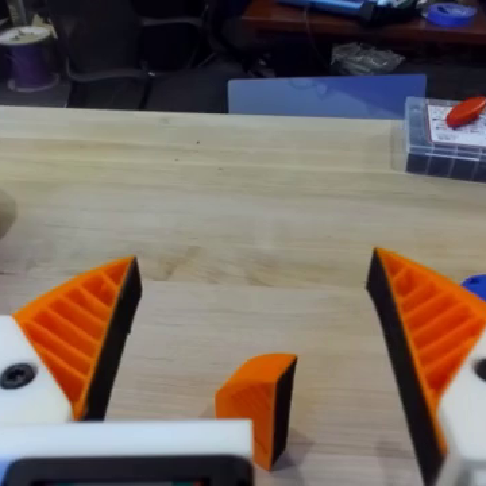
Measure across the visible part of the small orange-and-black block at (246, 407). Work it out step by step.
True size ≈ 4.2 cm
Edges: (215, 404), (289, 413)
Apparent size = √((289 - 215)² + (413 - 404)²) = 75 px
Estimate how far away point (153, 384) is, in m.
0.33
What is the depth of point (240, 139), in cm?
59.5
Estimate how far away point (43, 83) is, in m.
2.89
